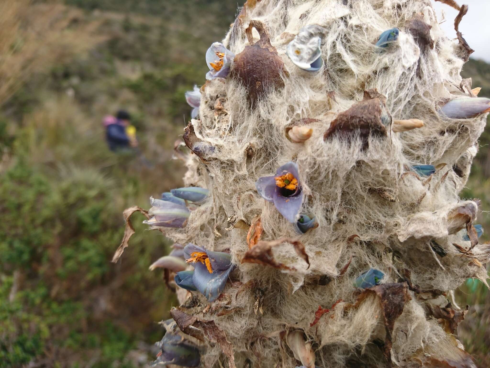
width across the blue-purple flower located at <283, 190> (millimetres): 19
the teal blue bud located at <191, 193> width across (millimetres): 9
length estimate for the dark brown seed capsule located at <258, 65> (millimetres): 40
